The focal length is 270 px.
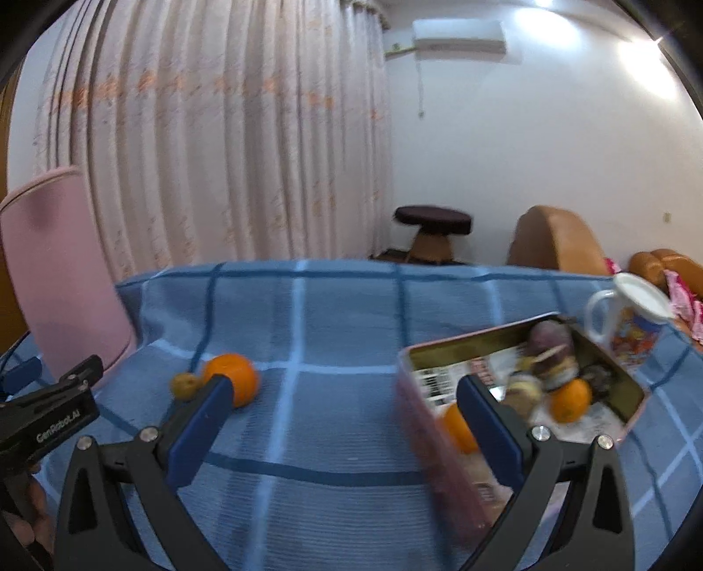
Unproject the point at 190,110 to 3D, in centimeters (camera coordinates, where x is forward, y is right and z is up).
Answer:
(77.5, -63.1, 79.1)

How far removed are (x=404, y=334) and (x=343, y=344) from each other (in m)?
0.060

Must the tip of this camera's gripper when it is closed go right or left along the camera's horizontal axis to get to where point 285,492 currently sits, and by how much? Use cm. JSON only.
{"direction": "left", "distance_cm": 3.7}

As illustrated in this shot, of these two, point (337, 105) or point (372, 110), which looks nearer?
point (337, 105)

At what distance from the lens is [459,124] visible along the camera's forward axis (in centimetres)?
179.9

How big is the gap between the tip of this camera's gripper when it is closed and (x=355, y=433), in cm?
7.6

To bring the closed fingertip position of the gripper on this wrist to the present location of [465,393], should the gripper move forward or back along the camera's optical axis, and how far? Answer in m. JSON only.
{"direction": "back", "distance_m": 0.033}

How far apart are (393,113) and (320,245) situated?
153.8 centimetres

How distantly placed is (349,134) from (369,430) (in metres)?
2.015

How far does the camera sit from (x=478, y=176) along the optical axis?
1947mm

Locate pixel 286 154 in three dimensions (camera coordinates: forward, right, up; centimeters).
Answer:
(123.6, -29.3, 76.3)

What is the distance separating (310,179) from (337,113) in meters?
0.580

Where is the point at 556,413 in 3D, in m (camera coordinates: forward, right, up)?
(0.151, 0.172, -0.091)

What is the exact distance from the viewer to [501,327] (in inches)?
8.24

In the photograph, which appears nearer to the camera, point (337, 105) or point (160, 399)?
point (160, 399)

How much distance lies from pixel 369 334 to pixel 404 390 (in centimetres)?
9.4

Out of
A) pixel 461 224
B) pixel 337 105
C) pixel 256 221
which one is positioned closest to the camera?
pixel 256 221

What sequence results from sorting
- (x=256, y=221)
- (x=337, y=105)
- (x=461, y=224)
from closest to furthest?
(x=256, y=221), (x=337, y=105), (x=461, y=224)

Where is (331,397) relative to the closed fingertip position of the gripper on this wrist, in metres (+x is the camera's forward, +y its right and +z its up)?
(0.078, -0.010, -0.041)

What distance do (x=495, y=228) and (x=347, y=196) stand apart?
134.6cm

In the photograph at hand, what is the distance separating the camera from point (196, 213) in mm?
982

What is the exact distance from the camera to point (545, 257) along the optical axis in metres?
0.996

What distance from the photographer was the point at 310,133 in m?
1.352

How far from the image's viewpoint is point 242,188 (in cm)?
110.7

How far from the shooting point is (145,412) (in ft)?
0.573

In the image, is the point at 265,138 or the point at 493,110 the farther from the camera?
the point at 493,110

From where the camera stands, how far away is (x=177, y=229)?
2.969 ft
